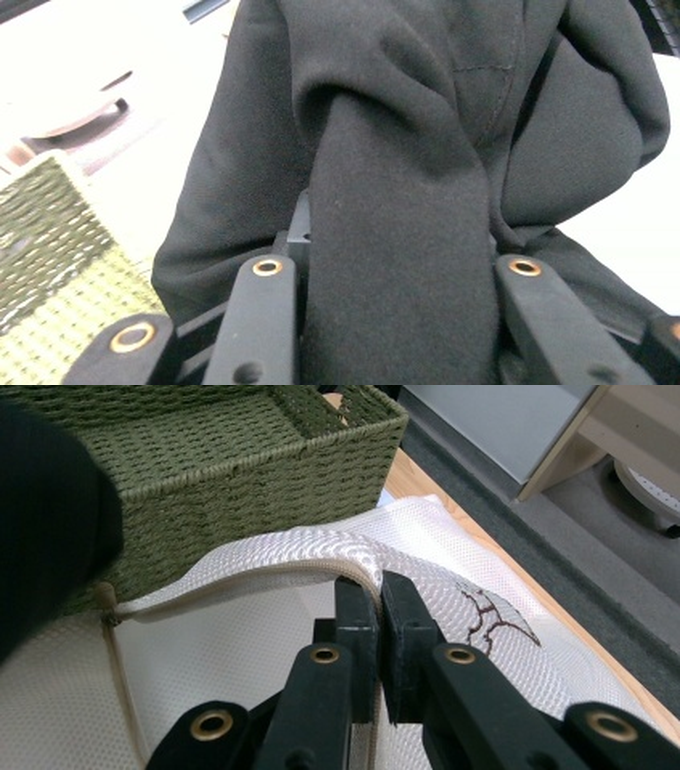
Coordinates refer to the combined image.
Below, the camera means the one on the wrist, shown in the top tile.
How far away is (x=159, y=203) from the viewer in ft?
1.34

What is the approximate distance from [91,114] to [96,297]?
1.58m

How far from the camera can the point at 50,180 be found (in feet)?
1.03

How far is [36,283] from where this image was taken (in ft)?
1.12

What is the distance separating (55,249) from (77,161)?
1.44m

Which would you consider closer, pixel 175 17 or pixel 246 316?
pixel 246 316

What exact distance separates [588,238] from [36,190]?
48.8 cm

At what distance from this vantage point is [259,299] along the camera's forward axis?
0.06 m

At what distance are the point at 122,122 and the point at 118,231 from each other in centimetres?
163.6

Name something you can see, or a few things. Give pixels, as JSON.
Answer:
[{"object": "garment", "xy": [401, 199]}]

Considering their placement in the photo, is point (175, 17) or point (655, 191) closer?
point (655, 191)

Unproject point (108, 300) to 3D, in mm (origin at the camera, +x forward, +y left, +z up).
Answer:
(337, 226, -107)

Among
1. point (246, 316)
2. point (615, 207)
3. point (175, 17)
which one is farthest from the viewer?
point (175, 17)

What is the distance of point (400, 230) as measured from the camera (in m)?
0.07

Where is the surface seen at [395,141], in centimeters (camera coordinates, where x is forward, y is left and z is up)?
(7.5, -1.2, 1.1)

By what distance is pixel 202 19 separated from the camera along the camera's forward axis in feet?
4.49

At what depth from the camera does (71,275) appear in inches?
14.20

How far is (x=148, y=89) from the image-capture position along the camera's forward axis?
5.678 feet
